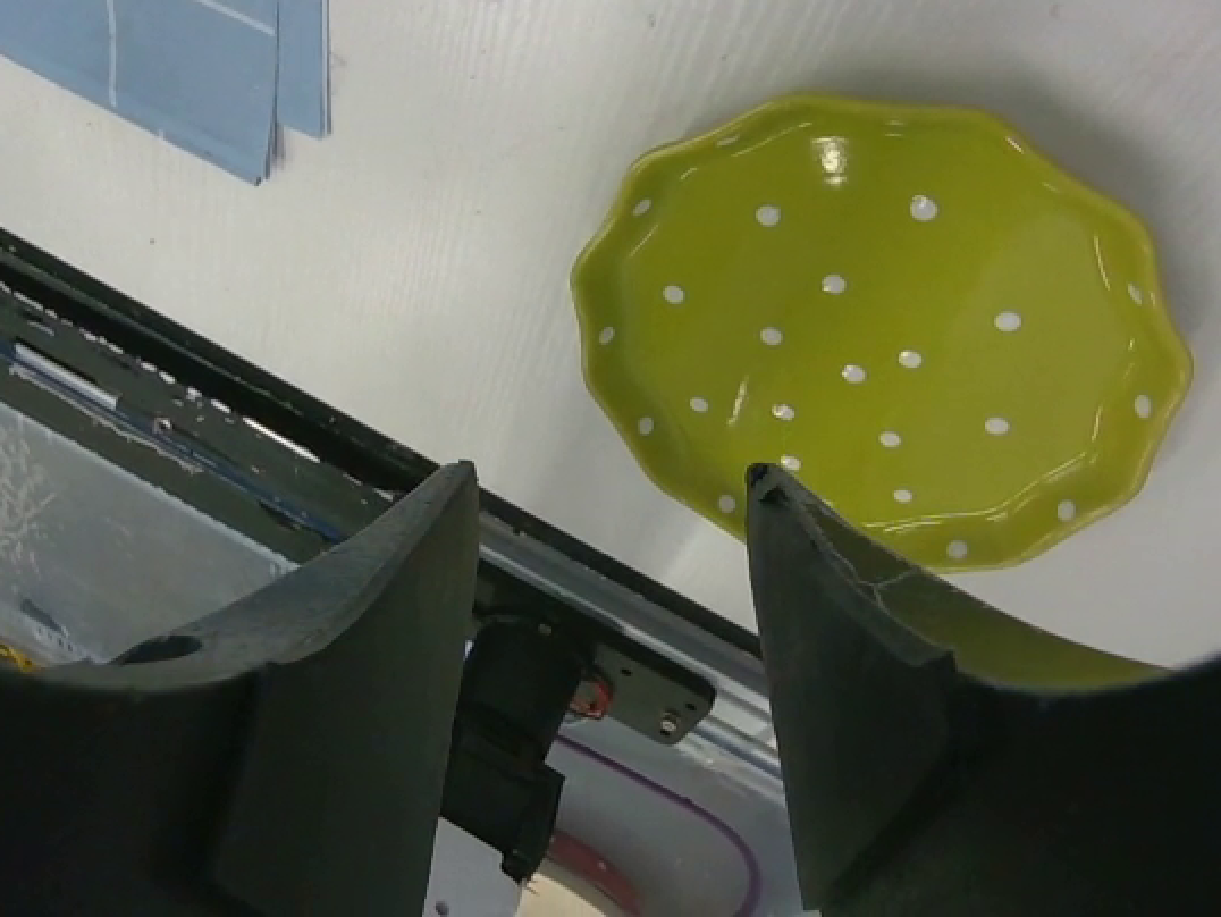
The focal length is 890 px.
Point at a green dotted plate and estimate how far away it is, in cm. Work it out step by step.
Position in the image: (872, 298)
Endpoints: (575, 273), (1188, 379)
Size in pixels = √((1188 - 575)² + (379 - 273)²) = 622 px
Real size ≈ 19.0 cm
Depth = focal length · real size / size in pixels = 890 · 19.0 / 622 = 27.2 cm
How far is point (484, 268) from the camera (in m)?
0.353
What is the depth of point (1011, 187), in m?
0.246
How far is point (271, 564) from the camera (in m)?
0.567
